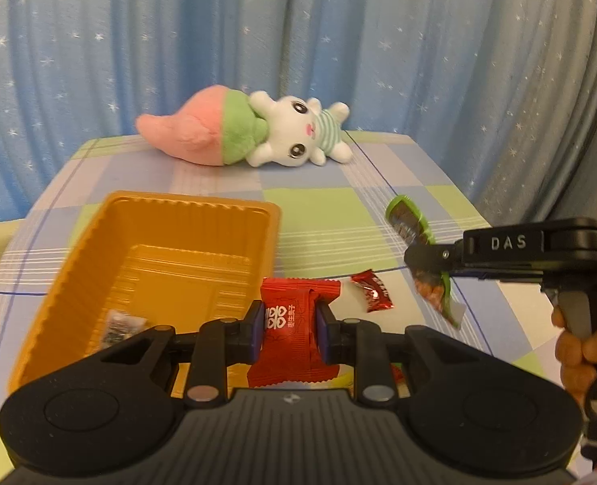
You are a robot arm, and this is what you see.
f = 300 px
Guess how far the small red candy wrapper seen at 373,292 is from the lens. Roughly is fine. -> Its depth is about 13 inches.
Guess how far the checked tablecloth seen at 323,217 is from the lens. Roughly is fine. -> Its depth is about 17 inches.
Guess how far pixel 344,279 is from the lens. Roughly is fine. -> Its depth is about 14 inches.
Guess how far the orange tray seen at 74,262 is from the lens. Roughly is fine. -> Its depth is about 9 inches.
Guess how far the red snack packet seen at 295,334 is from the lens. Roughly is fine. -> Its depth is about 5 inches.
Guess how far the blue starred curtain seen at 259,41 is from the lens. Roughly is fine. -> Its depth is about 20 inches.
